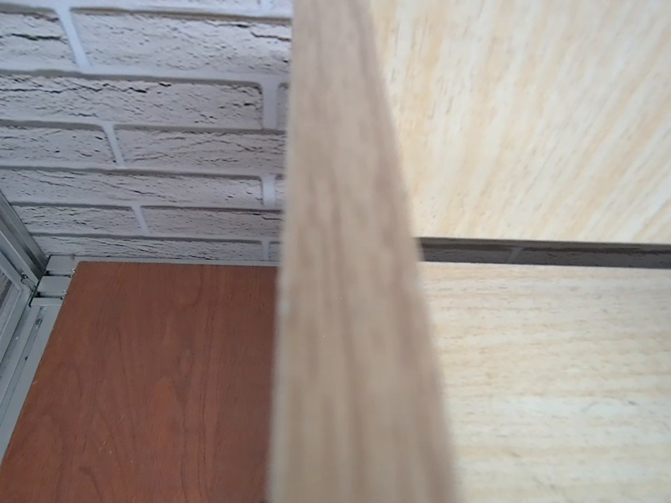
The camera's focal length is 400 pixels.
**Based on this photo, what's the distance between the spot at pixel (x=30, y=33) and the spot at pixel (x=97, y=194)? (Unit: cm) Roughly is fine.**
Approximately 16 cm

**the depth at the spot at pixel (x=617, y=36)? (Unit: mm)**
Approximately 105 mm

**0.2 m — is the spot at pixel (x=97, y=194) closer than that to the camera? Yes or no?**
No

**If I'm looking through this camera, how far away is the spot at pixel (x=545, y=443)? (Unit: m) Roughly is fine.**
Approximately 0.12 m

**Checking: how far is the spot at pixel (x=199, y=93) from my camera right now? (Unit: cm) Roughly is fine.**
Approximately 34 cm

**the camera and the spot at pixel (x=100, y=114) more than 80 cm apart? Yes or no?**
No

